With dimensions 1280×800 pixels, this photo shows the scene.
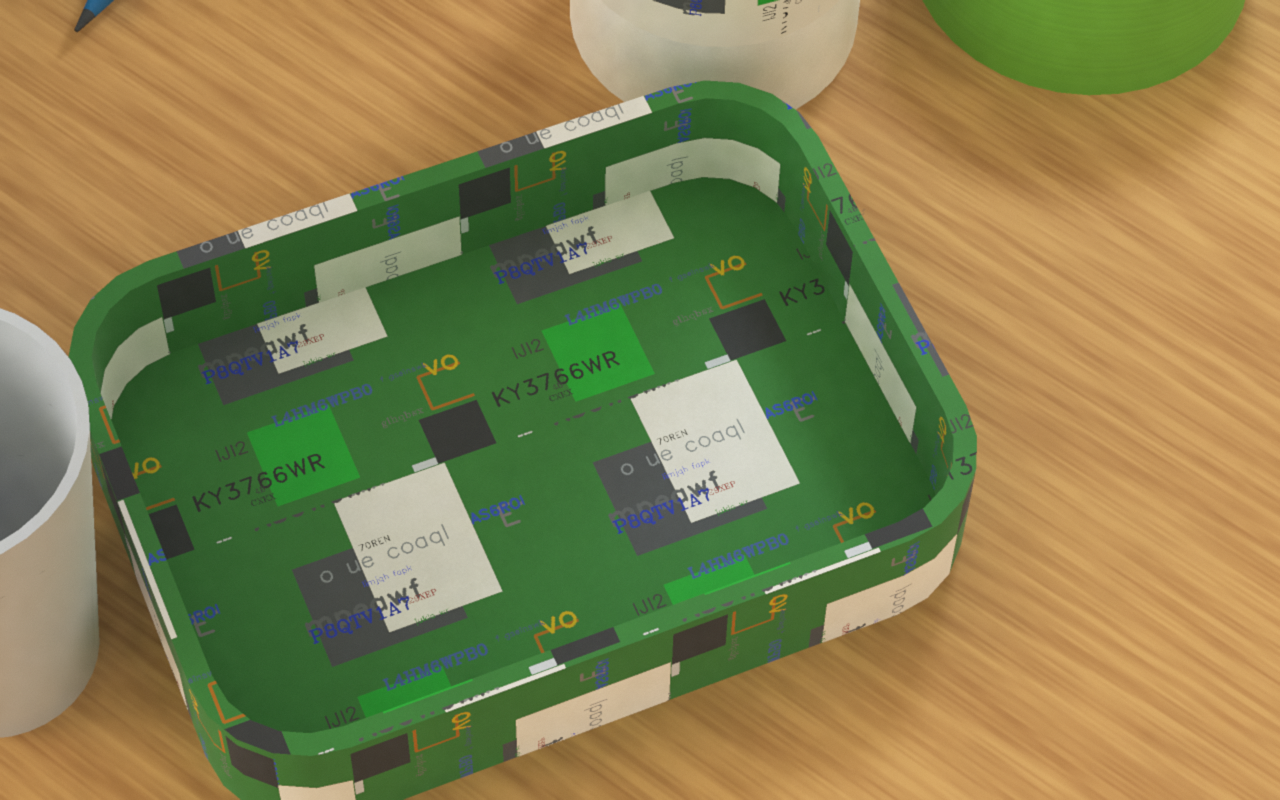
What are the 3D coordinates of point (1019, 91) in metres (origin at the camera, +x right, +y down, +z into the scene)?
(0.114, -0.093, 1.005)

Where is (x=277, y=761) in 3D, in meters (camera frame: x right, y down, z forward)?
(-0.092, 0.092, 0.846)

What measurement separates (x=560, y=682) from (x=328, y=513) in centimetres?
9.9

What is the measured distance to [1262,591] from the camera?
0.917m

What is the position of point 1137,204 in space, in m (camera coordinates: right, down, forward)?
(0.147, -0.058, 0.984)

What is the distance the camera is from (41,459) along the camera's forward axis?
865 millimetres

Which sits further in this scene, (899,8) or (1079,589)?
(899,8)

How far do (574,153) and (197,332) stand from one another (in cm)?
11.9

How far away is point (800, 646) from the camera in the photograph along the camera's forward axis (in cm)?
90.3

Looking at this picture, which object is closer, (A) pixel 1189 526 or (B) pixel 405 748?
(B) pixel 405 748

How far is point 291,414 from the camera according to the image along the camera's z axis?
3.081 feet

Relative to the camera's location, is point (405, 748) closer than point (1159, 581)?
Yes

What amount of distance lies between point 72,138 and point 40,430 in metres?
0.162

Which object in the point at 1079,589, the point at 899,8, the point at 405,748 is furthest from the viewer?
the point at 899,8

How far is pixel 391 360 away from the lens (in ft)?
3.113

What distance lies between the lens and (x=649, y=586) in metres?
0.912

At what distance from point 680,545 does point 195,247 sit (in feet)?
0.516

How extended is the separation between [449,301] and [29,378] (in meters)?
0.158

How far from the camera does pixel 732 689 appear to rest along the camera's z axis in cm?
90.0

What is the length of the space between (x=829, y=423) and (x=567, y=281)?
0.289 ft

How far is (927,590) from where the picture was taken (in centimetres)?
91.1

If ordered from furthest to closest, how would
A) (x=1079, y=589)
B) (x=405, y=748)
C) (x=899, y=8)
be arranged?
1. (x=899, y=8)
2. (x=1079, y=589)
3. (x=405, y=748)

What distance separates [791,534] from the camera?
3.022 feet
